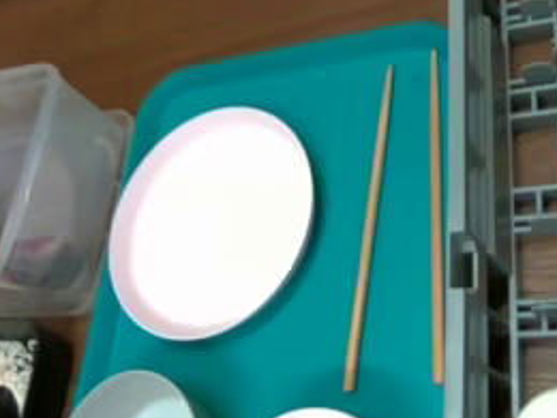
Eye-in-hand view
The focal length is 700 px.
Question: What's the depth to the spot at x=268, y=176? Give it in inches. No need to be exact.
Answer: 21

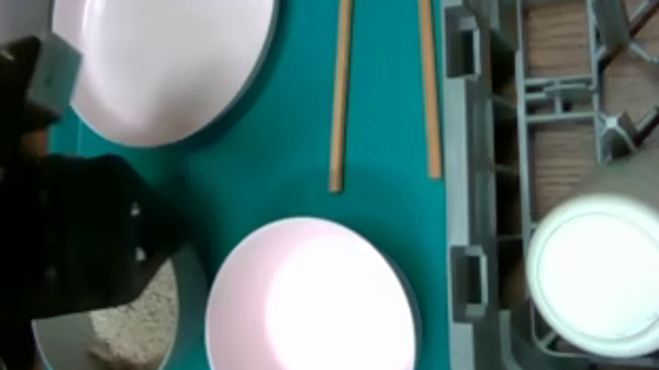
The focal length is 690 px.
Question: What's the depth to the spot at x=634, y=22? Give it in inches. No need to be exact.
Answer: 13

